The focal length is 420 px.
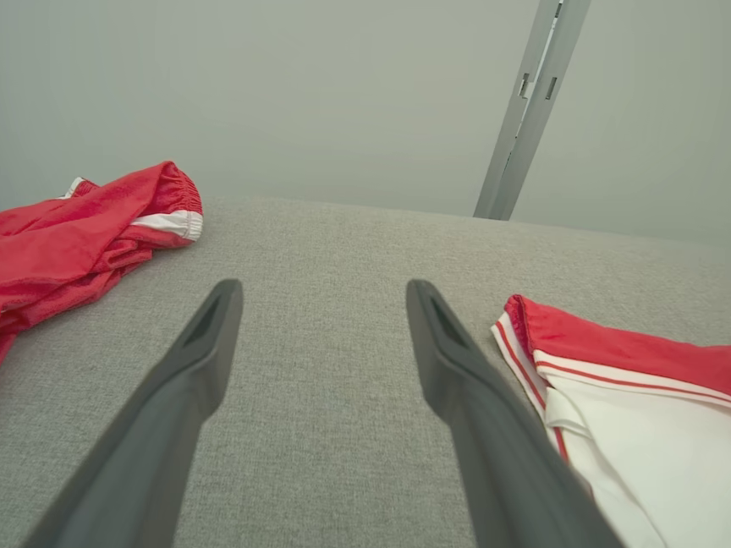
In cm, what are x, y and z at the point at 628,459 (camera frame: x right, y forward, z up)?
(12.8, 21.7, -9.1)

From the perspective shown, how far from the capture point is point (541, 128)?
2.464 feet

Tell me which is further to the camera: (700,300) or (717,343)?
(700,300)

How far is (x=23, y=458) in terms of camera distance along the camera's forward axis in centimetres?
17.4

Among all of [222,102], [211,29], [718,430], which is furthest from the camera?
[222,102]

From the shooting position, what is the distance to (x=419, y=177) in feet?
2.549

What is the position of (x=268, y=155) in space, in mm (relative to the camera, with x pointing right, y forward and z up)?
(-175, 728, 216)

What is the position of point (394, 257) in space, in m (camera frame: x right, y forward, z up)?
(0.025, 0.373, 0.015)

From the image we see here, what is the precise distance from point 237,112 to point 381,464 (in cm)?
64.8

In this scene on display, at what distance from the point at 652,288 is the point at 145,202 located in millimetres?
444

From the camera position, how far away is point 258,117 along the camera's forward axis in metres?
0.693

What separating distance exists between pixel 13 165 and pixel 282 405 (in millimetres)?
823

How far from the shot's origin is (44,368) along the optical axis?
21.5 cm

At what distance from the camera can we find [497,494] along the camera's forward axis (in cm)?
6.4

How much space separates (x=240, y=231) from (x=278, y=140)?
395 millimetres

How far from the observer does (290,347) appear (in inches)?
10.25

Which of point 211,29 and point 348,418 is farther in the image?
point 211,29

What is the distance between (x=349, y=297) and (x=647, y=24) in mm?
704

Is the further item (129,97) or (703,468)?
(129,97)

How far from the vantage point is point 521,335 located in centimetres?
28.3

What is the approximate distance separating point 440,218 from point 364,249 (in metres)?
0.141

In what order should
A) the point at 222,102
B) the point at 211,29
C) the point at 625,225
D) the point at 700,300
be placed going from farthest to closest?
the point at 625,225
the point at 222,102
the point at 211,29
the point at 700,300

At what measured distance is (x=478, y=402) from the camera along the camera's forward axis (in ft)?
0.248
